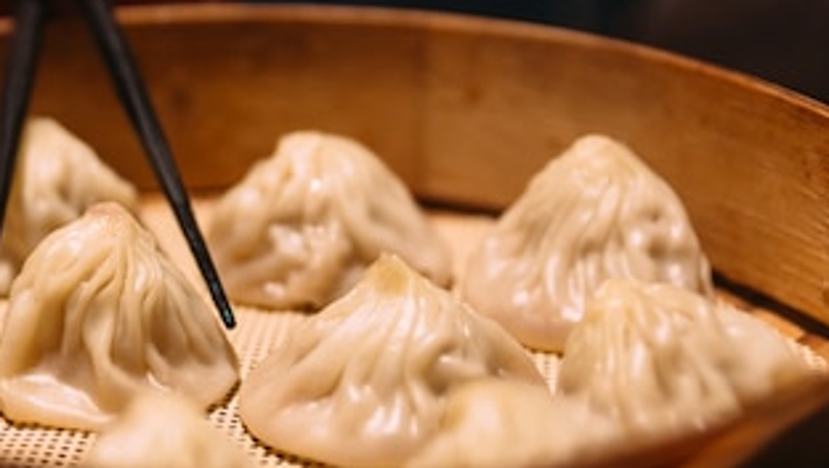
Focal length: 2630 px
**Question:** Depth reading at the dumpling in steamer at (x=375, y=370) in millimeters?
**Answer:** Roughly 480 millimeters

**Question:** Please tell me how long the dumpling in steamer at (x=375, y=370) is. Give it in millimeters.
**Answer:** Roughly 49 millimeters

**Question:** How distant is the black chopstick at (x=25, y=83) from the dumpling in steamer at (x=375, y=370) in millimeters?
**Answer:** Roughly 113 millimeters

